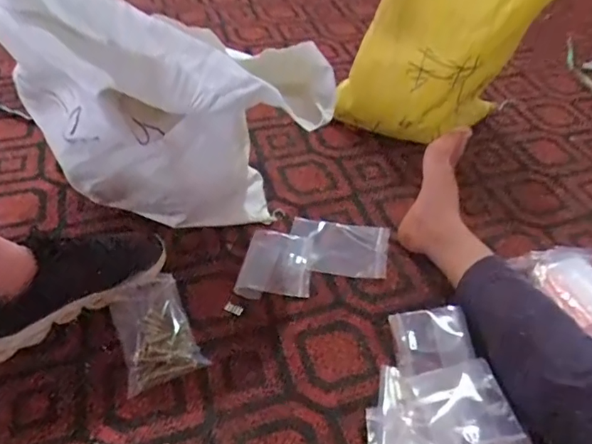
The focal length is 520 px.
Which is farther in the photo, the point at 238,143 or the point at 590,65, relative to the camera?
the point at 590,65

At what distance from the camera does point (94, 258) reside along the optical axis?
0.693 m

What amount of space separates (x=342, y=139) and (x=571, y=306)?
0.523m

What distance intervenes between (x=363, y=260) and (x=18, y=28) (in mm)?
508

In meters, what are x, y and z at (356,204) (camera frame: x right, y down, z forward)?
(0.099, -0.029, 0.846)

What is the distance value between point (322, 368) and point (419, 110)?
61.6 cm

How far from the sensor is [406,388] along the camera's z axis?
594mm

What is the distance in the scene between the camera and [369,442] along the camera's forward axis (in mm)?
555

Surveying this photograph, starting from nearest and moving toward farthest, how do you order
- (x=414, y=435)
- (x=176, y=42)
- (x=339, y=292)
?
(x=176, y=42) → (x=414, y=435) → (x=339, y=292)

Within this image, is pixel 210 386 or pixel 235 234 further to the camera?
pixel 235 234

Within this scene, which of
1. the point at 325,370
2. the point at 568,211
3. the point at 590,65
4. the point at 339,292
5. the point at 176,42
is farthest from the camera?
the point at 590,65

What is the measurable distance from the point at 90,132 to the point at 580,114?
103.3cm

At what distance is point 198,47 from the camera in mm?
479

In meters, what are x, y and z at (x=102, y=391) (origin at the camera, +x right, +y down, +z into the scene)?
(-0.223, 0.196, 0.594)

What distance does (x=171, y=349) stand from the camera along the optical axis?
0.619 metres

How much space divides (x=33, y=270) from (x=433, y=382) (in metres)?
0.480

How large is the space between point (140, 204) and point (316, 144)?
36.1 cm

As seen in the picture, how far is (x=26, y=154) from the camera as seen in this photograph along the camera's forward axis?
0.889 m

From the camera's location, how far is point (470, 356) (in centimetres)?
62.2

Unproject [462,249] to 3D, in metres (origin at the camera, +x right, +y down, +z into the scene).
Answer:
(0.229, 0.038, 0.706)

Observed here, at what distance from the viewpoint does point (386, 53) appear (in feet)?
3.002

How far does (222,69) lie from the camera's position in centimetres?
49.1

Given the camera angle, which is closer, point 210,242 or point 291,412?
point 291,412
